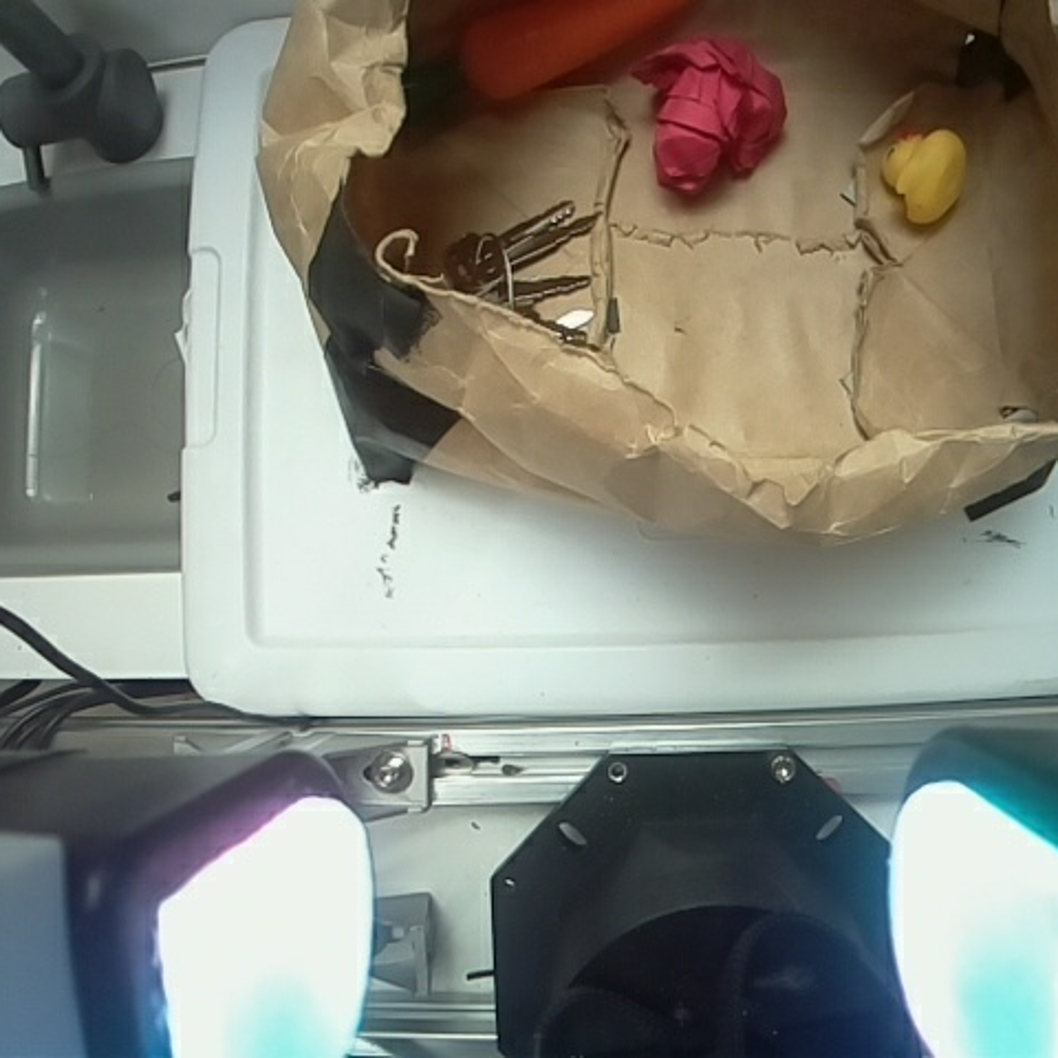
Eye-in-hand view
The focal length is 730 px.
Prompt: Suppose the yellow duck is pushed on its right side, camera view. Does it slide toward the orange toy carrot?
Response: yes

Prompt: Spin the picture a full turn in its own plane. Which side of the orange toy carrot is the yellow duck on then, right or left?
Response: right

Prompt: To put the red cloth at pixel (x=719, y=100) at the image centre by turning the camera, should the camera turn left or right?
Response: right

